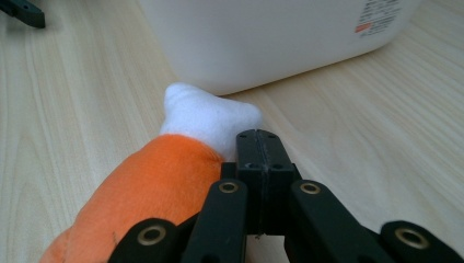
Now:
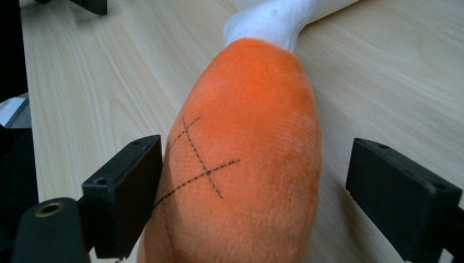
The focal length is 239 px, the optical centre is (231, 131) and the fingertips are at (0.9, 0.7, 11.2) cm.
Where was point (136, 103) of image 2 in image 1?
[49, 145]
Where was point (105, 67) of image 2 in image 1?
[26, 93]
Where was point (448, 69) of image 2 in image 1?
[349, 165]
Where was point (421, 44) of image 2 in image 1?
[334, 133]
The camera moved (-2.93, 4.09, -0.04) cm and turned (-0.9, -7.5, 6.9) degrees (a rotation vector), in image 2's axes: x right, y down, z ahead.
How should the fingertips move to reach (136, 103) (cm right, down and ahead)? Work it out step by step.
Same point in image 1: (49, 145)
Lens distortion: small
Corrected for the turn = (49, 145) rotated by (0.9, 7.5, -6.9) degrees = (97, 158)
Shift in y = 158 − 103 = 55 px
Pixels from centre = 158 − 131 = 27 px
Depth = (focal length × move down − pixels from centre × move ahead) / shift = (239 × 4.09 − 27 × (-0.04)) / 55 = (977.51 − (-1.08)) / 55 = 978.59 / 55 = 17.8 cm
Right of the camera = (x − centre x) × depth / focal length = (136 − 231) × 17.8 / 239 = -7.1 cm
Down from the camera = (y − centre y) × depth / focal length = (103 − 131) × 17.8 / 239 = -2.1 cm
Offset = (right, down, depth) − fingertips = (-7.1, -2.1, 17.8) − (0.9, 0.7, 11.2) = (-8.0, -2.8, 6.6) cm
Between the fingers? no
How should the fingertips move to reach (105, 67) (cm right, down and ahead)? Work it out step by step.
Same point in image 1: (26, 93)
Lens distortion: small
Corrected for the turn = (26, 93) rotated by (0.9, 7.5, -6.9) degrees = (72, 114)
Shift in y = 114 − 67 = 47 px
Pixels from centre = 114 − 131 = -17 px
Depth = (focal length × move down − pixels from centre × move ahead) / shift = (239 × 4.09 − (-17) × (-0.04)) / 47 = (977.51 − 0.68) / 47 = 976.83 / 47 = 20.8 cm
Right of the camera = (x − centre x) × depth / focal length = (105 − 231) × 20.8 / 239 = -11.0 cm
Down from the camera = (y − centre y) × depth / focal length = (67 − 131) × 20.8 / 239 = -5.6 cm
Offset = (right, down, depth) − fingertips = (-11.0, -5.6, 20.8) − (0.9, 0.7, 11.2) = (-11.9, -6.3, 9.6) cm
Between the fingers? no
